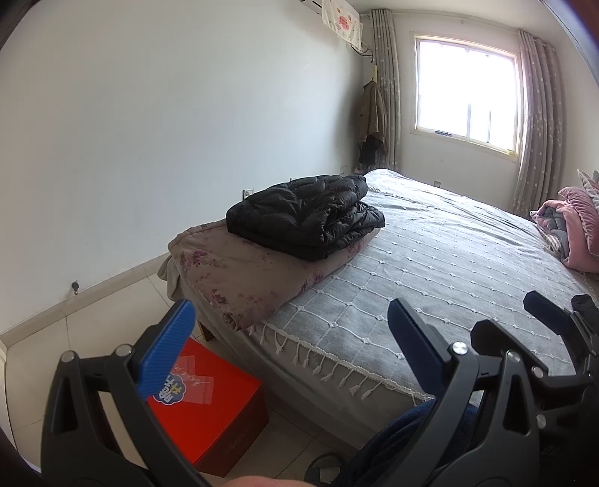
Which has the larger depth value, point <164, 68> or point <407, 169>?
Point <407, 169>
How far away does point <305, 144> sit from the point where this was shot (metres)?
1.80 meters
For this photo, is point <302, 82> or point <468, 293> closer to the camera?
Point <468, 293>
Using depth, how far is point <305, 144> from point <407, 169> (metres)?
1.45 meters
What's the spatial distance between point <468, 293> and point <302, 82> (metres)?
1.77 meters
